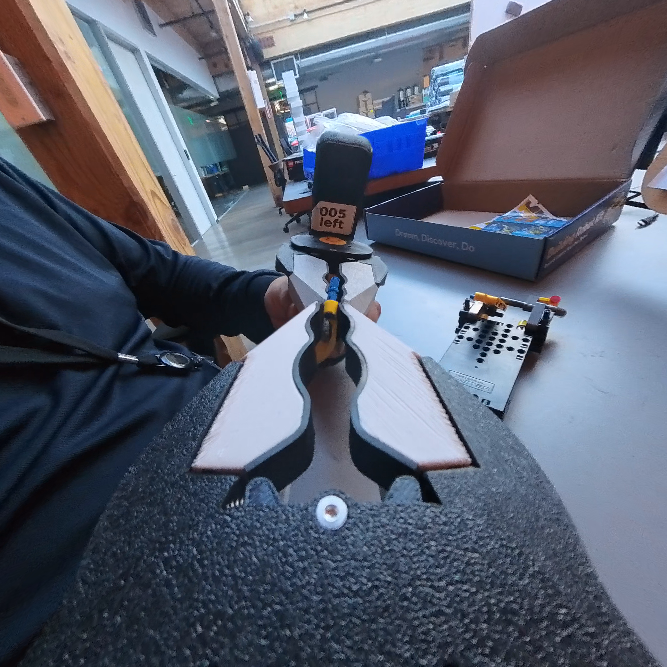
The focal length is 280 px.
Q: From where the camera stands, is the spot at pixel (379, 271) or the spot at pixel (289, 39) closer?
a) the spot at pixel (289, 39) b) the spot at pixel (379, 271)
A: b)
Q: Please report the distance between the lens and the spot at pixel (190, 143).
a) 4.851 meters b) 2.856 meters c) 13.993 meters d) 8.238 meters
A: a)
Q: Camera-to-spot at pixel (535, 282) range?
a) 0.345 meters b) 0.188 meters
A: a)
